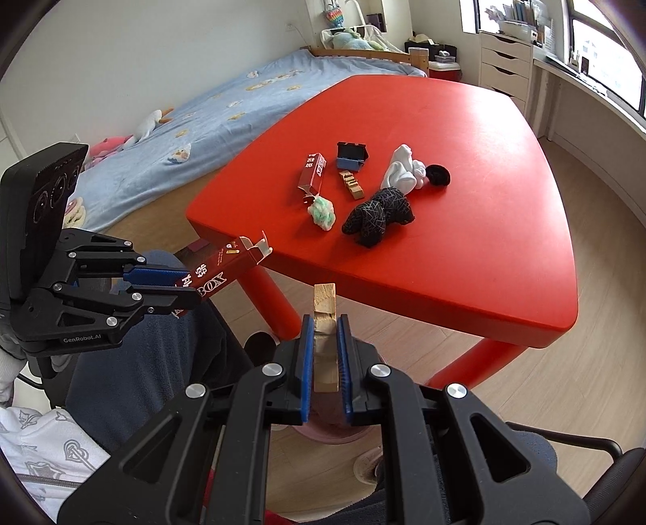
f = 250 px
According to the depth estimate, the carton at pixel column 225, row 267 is 16.6 centimeters from the camera.
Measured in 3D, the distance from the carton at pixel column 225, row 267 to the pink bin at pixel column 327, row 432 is 42.2 centimeters.
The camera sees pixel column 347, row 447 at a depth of 48.3 centimeters.
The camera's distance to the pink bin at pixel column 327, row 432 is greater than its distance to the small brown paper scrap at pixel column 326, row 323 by 29.0 centimeters.
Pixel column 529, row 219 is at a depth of 20.7 centimeters.
